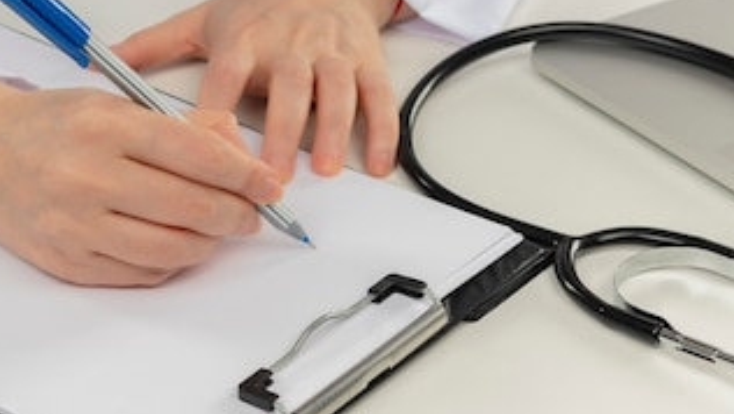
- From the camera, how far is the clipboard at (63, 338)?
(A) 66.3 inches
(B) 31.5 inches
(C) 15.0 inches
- (B) 31.5 inches
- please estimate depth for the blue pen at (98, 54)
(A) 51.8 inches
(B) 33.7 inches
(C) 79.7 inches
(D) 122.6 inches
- (B) 33.7 inches
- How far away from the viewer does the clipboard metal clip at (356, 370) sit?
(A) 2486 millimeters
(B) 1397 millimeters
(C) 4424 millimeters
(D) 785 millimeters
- (D) 785 millimeters
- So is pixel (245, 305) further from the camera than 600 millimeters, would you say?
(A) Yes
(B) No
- (A) Yes
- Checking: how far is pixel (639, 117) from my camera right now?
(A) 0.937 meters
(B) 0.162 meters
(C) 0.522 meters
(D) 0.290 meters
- (A) 0.937 meters
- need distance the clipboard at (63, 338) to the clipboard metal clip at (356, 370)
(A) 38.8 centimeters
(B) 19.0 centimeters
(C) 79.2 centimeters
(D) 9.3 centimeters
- (D) 9.3 centimeters
